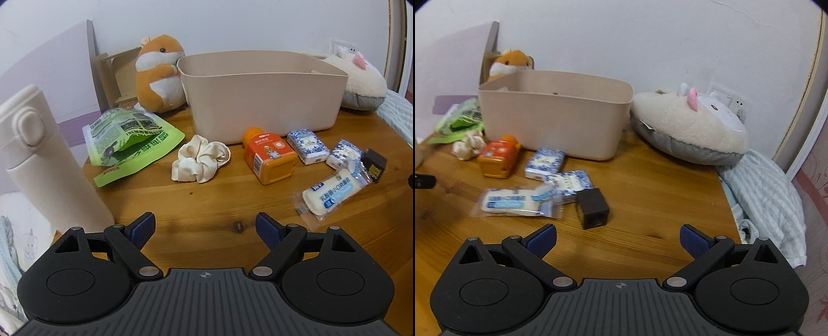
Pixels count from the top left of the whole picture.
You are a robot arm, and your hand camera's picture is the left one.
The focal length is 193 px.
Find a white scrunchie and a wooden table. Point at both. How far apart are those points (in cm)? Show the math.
White scrunchie: pixel (198, 159), depth ≈ 23.3 cm
Wooden table: pixel (206, 201), depth ≈ 22.5 cm
Difference in the image plane ≈ 5.2 cm
Depth difference = 23.3 − 22.5 = 0.8 cm
Distance = √(difference in the image plane² + depth difference²) = √(5.2² + 0.8²) = 5.3 cm
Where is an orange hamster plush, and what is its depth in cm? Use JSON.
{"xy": [160, 74], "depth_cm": 31.9}
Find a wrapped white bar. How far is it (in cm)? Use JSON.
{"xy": [335, 191], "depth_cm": 18.8}
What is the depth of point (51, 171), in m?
0.114
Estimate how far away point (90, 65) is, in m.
0.407
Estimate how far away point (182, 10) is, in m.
0.402
